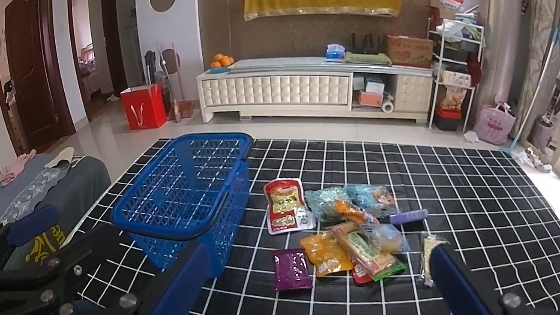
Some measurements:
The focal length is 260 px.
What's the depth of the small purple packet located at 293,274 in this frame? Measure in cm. 38.2 centimetres
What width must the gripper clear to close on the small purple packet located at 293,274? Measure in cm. 5.1 centimetres
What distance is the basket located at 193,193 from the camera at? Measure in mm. 539 millimetres
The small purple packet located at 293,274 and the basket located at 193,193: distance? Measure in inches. 12.1 inches
